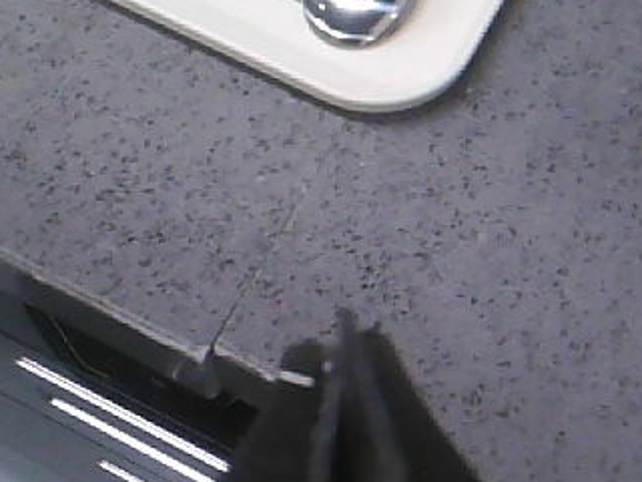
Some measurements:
The surface at x=640, y=197 lies at a distance from the surface at x=237, y=185 of about 12.5 cm.
Judging by eye, the surface at x=628, y=374 is 28.2 cm from the camera.
Relative to the camera, the surface at x=203, y=390 sits at a depth of 30.0 cm.
